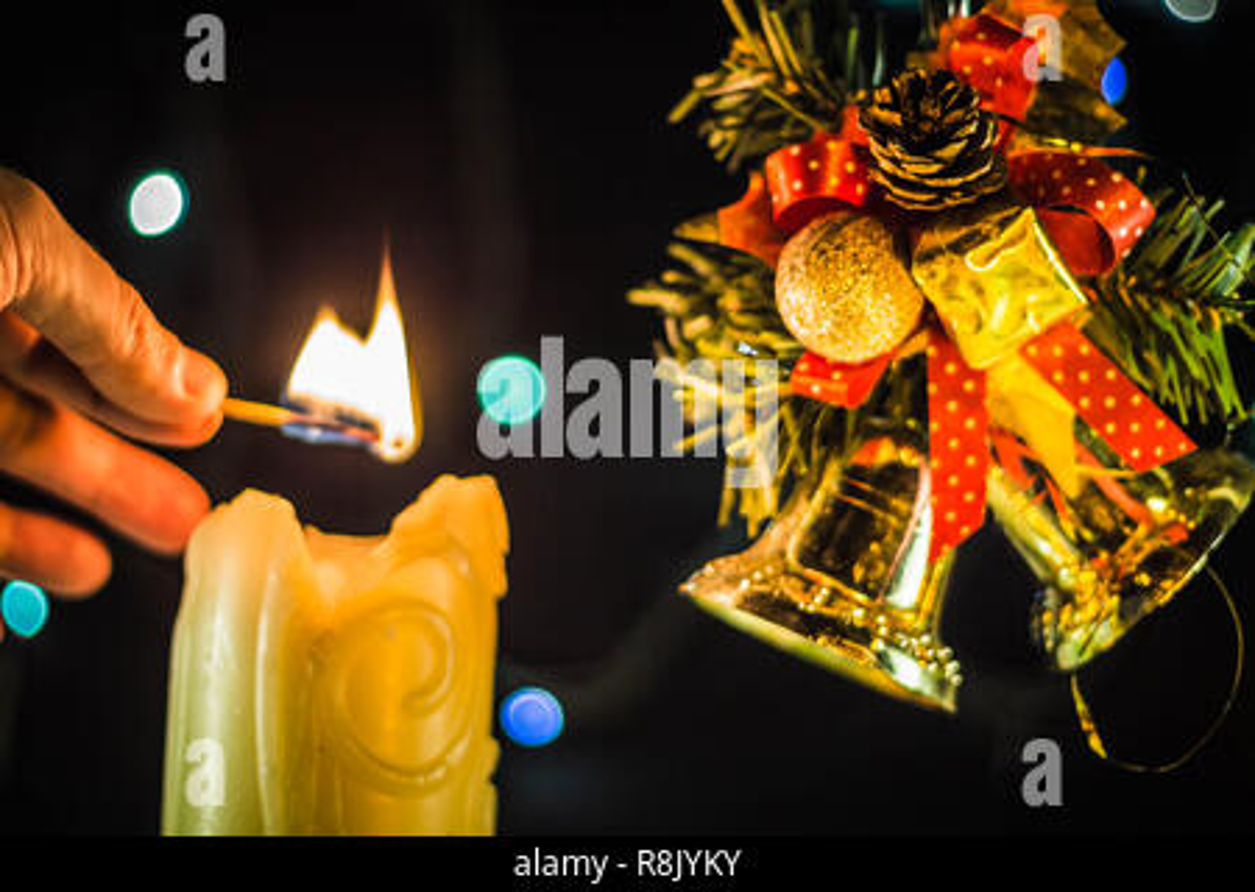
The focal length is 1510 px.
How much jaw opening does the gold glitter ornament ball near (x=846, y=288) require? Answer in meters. 0.029 meters
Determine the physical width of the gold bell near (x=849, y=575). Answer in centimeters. 5.6 centimeters
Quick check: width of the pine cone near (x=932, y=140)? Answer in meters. 0.028 meters
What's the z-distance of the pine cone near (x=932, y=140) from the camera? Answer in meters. 0.289 meters
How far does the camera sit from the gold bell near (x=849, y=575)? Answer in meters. 0.323 meters
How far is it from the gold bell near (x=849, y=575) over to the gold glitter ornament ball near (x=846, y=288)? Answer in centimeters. 6.4 centimeters
